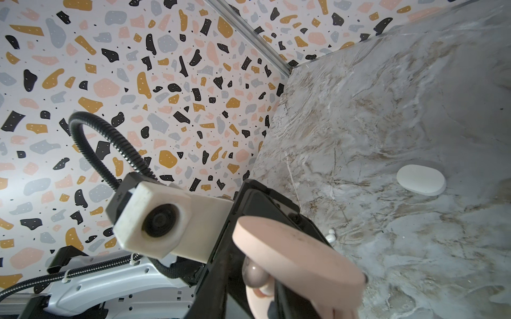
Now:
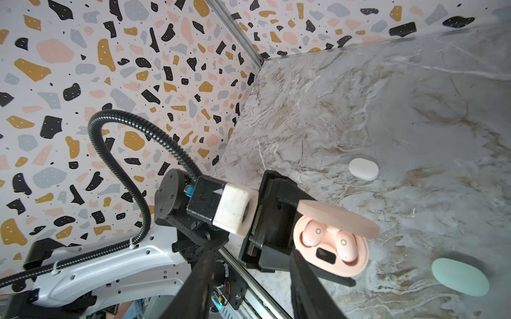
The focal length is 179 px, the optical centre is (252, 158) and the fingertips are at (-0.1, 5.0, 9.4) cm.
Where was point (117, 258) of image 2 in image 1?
[118, 273]
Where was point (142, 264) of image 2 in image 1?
[141, 283]
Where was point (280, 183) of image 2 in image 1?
[251, 195]
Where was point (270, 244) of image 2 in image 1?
[230, 281]
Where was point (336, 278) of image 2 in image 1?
out of view
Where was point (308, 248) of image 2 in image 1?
[259, 298]
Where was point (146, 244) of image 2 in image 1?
[145, 262]
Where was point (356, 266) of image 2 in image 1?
out of view
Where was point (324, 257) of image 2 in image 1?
[275, 317]
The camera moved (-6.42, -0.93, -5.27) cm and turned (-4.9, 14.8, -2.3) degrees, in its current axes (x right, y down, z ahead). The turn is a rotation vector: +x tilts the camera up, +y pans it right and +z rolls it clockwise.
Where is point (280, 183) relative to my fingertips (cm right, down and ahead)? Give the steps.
Same point in image 1: (251, 195)
Lens distortion: small
Corrected for the turn = (251, 195) rotated by (4.9, -14.8, 2.3) degrees = (203, 179)
Parallax in x = 203 - 280 = -77 px
Pixels from centre = 203 - 252 = -49 px
Depth = (focal length · move right - pixels from centre · move ahead) / parallax = (179 · (-6.42) - (-49) · (-5.27)) / (-77) = (-1149.18 - 258.23) / (-77) = -1407.41 / (-77) = 18.3 cm
Right of the camera = (x - centre x) · depth / focal length = (280 - 252) · 18.3 / 179 = 2.9 cm
Down from the camera = (y - centre y) · depth / focal length = (183 - 158) · 18.3 / 179 = 2.6 cm
From the fingertips = (right, down, depth) - fingertips = (2.9, 2.6, 18.3) - (-0.1, 5.0, 9.4) = (3.0, -2.4, 8.9) cm
Between the fingers? no
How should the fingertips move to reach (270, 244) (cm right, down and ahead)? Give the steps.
Same point in image 1: (230, 281)
Lens distortion: small
Corrected for the turn = (230, 281) rotated by (4.9, -14.8, 2.3) degrees = (178, 265)
Parallax in x = 178 - 270 = -92 px
Pixels from centre = 178 - 252 = -74 px
Depth = (focal length · move right - pixels from centre · move ahead) / parallax = (179 · (-6.42) - (-74) · (-5.27)) / (-92) = (-1149.18 - 389.98) / (-92) = -1539.16 / (-92) = 16.7 cm
Right of the camera ≈ 1.8 cm
Down from the camera ≈ 7.6 cm
From the fingertips = (right, down, depth) - fingertips = (1.8, 7.6, 16.7) - (-0.1, 5.0, 9.4) = (1.9, 2.6, 7.3) cm
Between the fingers? no
